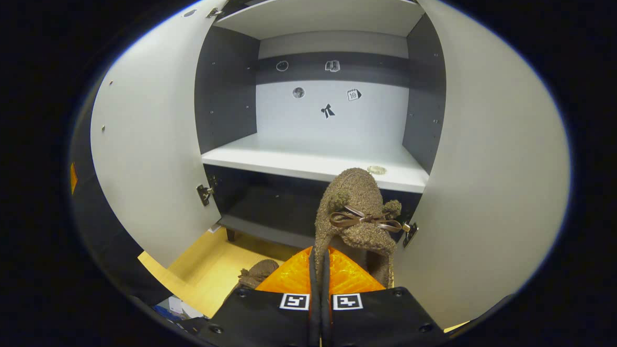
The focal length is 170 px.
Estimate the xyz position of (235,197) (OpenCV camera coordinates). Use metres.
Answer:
(-0.228, 0.082, 0.476)

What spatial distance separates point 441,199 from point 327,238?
165mm

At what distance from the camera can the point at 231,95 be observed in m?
0.40

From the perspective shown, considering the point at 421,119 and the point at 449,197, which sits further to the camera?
the point at 421,119

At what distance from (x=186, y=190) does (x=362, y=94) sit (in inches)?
21.30

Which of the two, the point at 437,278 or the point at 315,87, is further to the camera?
the point at 315,87

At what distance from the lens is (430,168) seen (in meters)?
0.24

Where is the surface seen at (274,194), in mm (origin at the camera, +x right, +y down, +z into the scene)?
(-110, 76, 522)

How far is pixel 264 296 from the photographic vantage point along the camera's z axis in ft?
0.20

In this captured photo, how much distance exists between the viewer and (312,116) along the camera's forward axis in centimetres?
49.8

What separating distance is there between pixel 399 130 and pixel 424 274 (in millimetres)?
442

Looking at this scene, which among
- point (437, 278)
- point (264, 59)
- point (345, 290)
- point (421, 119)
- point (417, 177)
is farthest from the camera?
point (264, 59)

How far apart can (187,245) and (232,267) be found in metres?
0.15

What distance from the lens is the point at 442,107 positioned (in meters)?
0.19

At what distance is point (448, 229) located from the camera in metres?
0.14

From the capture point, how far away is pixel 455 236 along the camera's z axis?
0.12m

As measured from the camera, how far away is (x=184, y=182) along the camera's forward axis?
293mm

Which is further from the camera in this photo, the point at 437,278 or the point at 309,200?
the point at 309,200

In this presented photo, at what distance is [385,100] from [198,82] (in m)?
0.50

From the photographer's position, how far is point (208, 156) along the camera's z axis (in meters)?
0.34

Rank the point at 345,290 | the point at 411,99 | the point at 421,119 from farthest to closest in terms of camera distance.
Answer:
the point at 411,99, the point at 421,119, the point at 345,290

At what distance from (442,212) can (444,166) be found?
0.07 metres

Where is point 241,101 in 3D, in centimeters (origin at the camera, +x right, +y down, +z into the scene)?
(-21.2, -25.3, 44.5)
